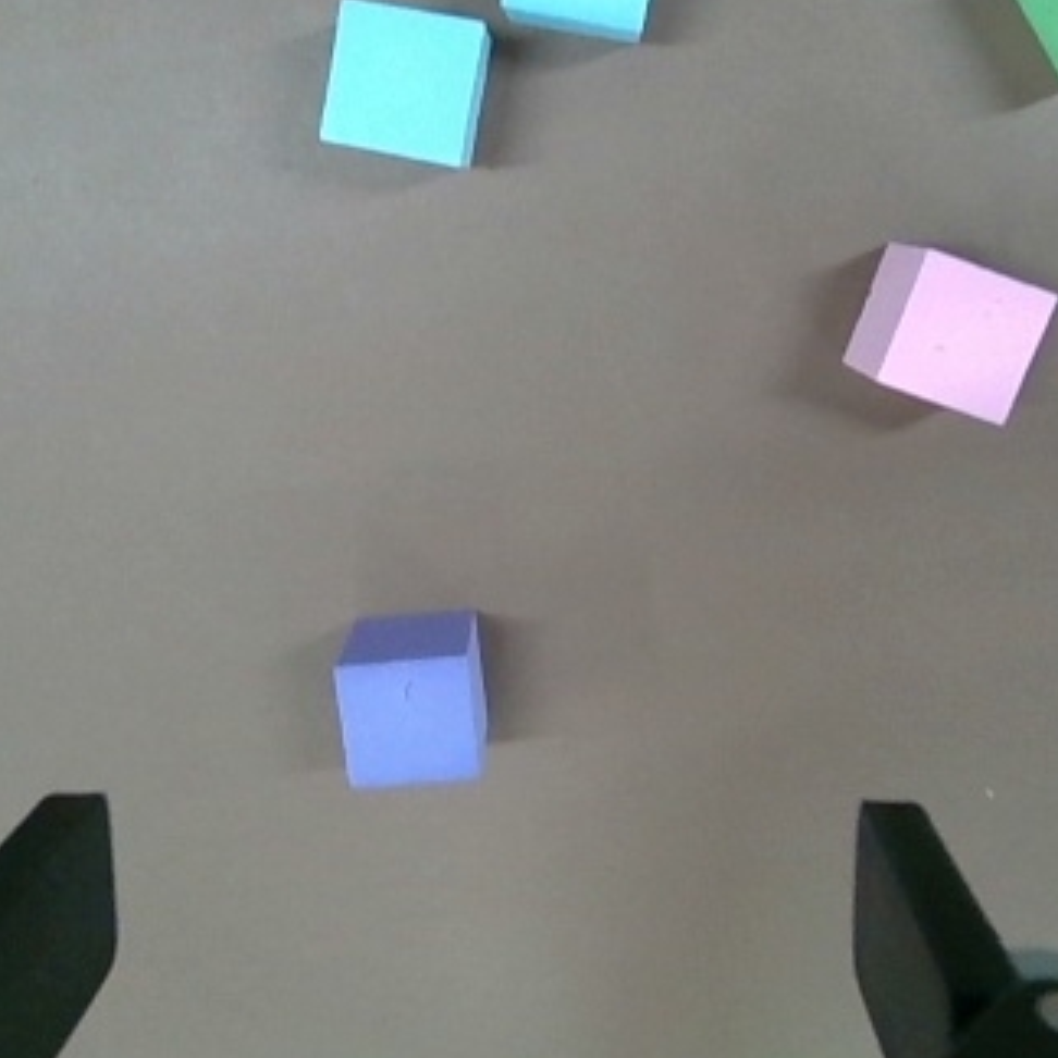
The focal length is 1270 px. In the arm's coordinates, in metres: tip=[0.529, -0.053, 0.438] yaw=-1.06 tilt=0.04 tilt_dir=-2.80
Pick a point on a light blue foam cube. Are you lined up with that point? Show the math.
Light blue foam cube: pixel (409, 690)
Where the gripper would land: (548, 403)
Offset right in the picture ~ -0.063 m
Offset up in the picture ~ -0.121 m
Picture right, in the arm's axes = (cos(yaw), sin(yaw)) = (cos(-1.06), sin(-1.06)) = (0.489, -0.872)
Picture up, in the arm's axes = (-sin(yaw), cos(yaw)) = (0.872, 0.489)
Move = offset right * picture right + offset up * picture up = -0.063 * (0.489, -0.872) + (-0.121) * (0.872, 0.489) = (-0.136, -0.004) m
New position = tip + move = (0.529, -0.053) + (-0.136, -0.004) = (0.393, -0.057) m
Length of the move = sqrt((-0.136)**2 + (-0.004)**2) = 0.136 m
Lined up (within 0.02 m)? 0.136 >= 0.02, so no
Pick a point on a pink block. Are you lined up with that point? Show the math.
Pink block: pixel (948, 331)
Where the gripper would land: (548, 403)
Offset right in the picture ~ 0.170 m
Offset up in the picture ~ 0.036 m
Picture right, in the arm's axes = (cos(yaw), sin(yaw)) = (cos(-1.06), sin(-1.06)) = (0.489, -0.872)
Picture up, in the arm's axes = (-sin(yaw), cos(yaw)) = (0.872, 0.489)
Move = offset right * picture right + offset up * picture up = 0.170 * (0.489, -0.872) + 0.036 * (0.872, 0.489) = (0.115, -0.131) m
New position = tip + move = (0.529, -0.053) + (0.115, -0.131) = (0.644, -0.184) m
Length of the move = sqrt(0.115**2 + (-0.131)**2) = 0.174 m
Lined up (within 0.02 m)? 0.174 >= 0.02, so no
